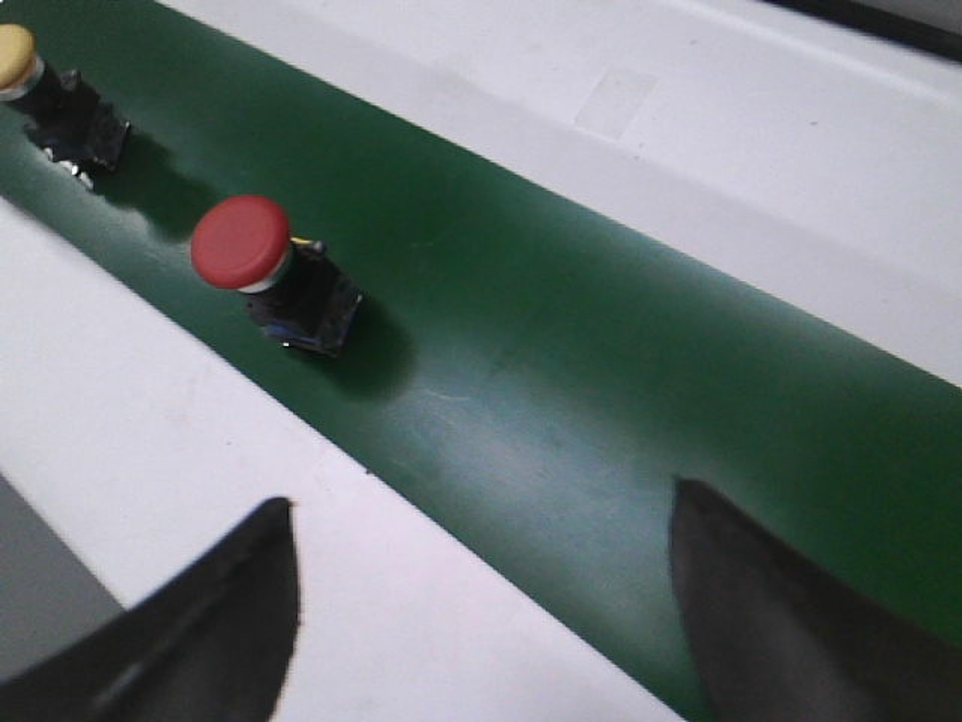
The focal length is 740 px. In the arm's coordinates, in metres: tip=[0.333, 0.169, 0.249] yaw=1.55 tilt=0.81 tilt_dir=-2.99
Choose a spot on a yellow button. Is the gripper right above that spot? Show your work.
Yellow button: at (21, 38)
Going straight down, the gripper lands at: (577, 625)
Offset right in the picture ≈ -0.238 m
Offset up in the picture ≈ 0.261 m
Picture right, in the arm's axes = (cos(yaw), sin(yaw)) = (cos(1.55), sin(1.55)) = (0.021, 1.000)
Picture up, in the arm's axes = (-sin(yaw), cos(yaw)) = (-1.000, 0.021)
Move = offset right × picture right + offset up × picture up = -0.238 × (0.021, 1.000) + 0.261 × (-1.000, 0.021) = (-0.266, -0.233) m
Goal = tip + move = (0.333, 0.169) + (-0.266, -0.233) = (0.067, -0.064) m
Distance to move = √((-0.266)² + (-0.233)²) = 0.354 m
Lined up (within 0.02 m)? 0.354 ≥ 0.02, so no
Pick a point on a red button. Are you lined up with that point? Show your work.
Red button: at (242, 239)
Going straight down, the gripper lands at: (577, 625)
Offset right in the picture ≈ -0.102 m
Offset up in the picture ≈ 0.124 m
Picture right, in the arm's axes = (cos(yaw), sin(yaw)) = (cos(1.55), sin(1.55)) = (0.021, 1.000)
Picture up, in the arm's axes = (-sin(yaw), cos(yaw)) = (-1.000, 0.021)
Move = offset right × picture right + offset up × picture up = -0.102 × (0.021, 1.000) + 0.124 × (-1.000, 0.021) = (-0.126, -0.099) m
Goal = tip + move = (0.333, 0.169) + (-0.126, -0.099) = (0.207, 0.070) m
Distance to move = √((-0.126)² + (-0.099)²) = 0.160 m
Lined up (within 0.02 m)? 0.160 ≥ 0.02, so no
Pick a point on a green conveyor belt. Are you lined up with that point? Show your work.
Green conveyor belt: at (543, 364)
Going straight down, the gripper lands at: (577, 625)
Offset right in the picture ≈ -0.006 m
Offset up in the picture ≈ 0.100 m
Picture right, in the arm's axes = (cos(yaw), sin(yaw)) = (cos(1.55), sin(1.55)) = (0.021, 1.000)
Picture up, in the arm's axes = (-sin(yaw), cos(yaw)) = (-1.000, 0.021)
Move = offset right × picture right + offset up × picture up = -0.006 × (0.021, 1.000) + 0.100 × (-1.000, 0.021) = (-0.100, -0.004) m
Goal = tip + move = (0.333, 0.169) + (-0.100, -0.004) = (0.233, 0.165) m
Distance to move = √((-0.100)² + (-0.004)²) = 0.100 m
Lined up (within 0.02 m)? 0.100 ≥ 0.02, so no
